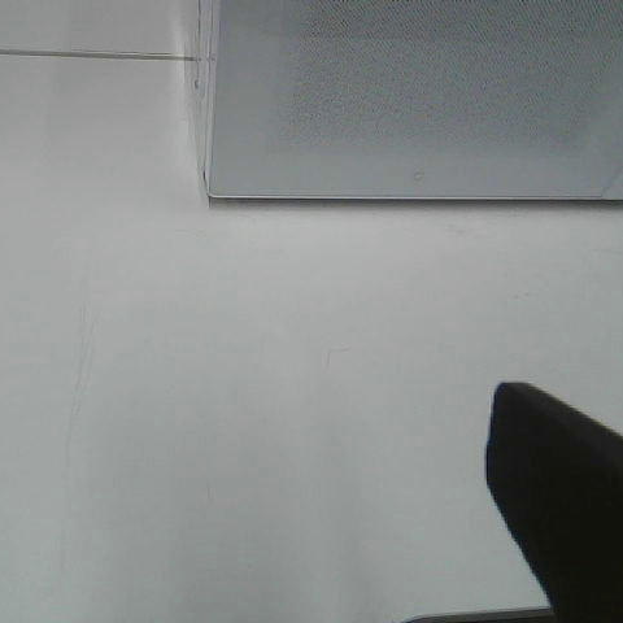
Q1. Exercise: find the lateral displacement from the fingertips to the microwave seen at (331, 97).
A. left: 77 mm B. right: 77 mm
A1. B.

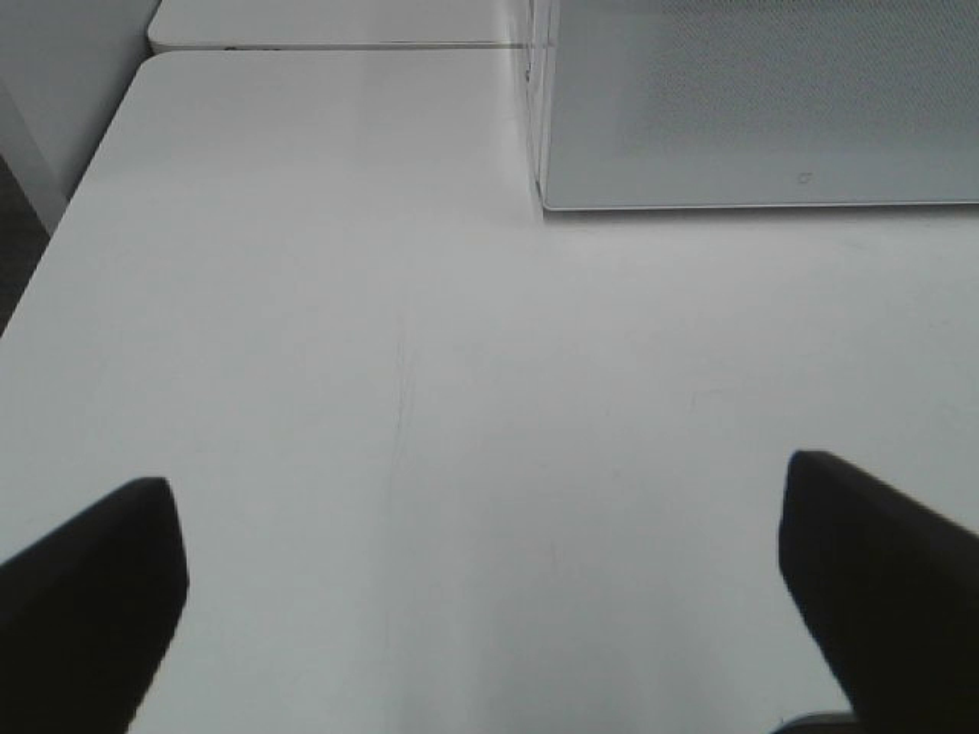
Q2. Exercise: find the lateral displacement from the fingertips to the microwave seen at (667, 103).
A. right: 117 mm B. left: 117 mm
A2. A.

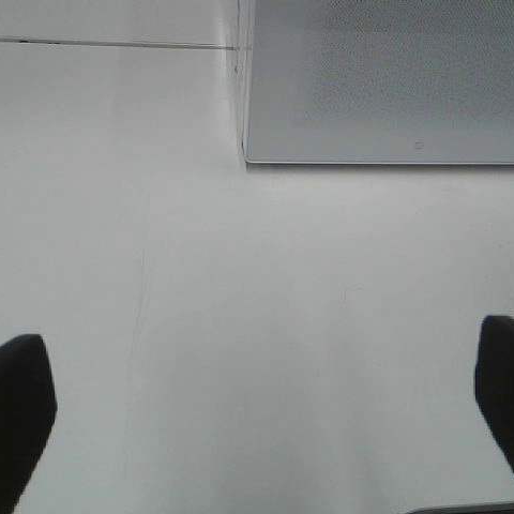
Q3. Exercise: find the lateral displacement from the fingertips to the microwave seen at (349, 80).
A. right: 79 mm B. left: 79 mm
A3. A.

